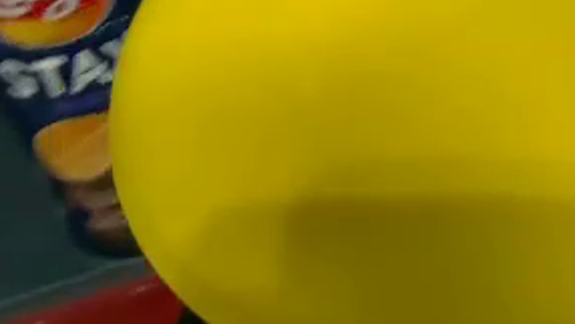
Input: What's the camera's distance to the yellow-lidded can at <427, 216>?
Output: I'd estimate 5.6 centimetres.
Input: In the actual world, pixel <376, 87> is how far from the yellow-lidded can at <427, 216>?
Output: 1.3 centimetres or so.
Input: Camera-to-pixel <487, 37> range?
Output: That's 6.3 centimetres.
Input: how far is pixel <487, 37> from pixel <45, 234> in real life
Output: ~33.0 centimetres
